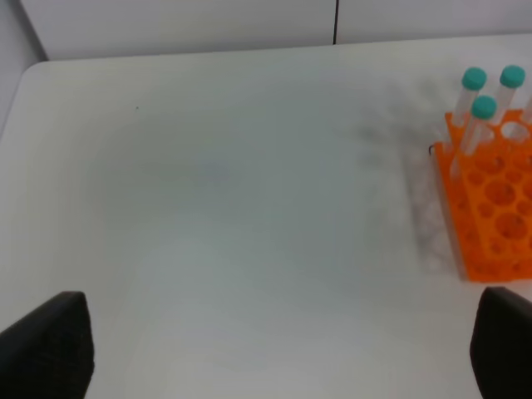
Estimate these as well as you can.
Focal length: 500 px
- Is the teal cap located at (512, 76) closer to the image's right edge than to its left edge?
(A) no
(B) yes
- B
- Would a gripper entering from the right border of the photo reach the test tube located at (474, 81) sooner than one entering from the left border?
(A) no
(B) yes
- B
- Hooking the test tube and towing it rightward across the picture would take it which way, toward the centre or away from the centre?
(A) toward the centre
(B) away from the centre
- B
